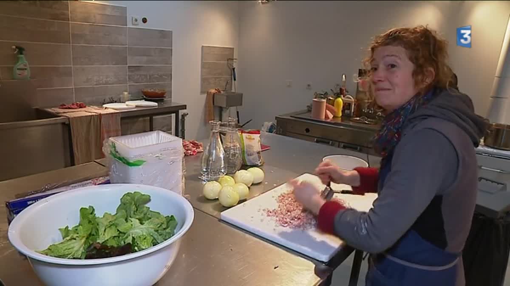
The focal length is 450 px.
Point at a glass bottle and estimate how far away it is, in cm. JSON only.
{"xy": [213, 155], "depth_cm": 186.2}
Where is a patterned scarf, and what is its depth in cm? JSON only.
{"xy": [397, 124], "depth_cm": 136.0}
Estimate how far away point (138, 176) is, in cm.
151.0
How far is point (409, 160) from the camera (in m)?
1.22
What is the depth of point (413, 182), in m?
1.20
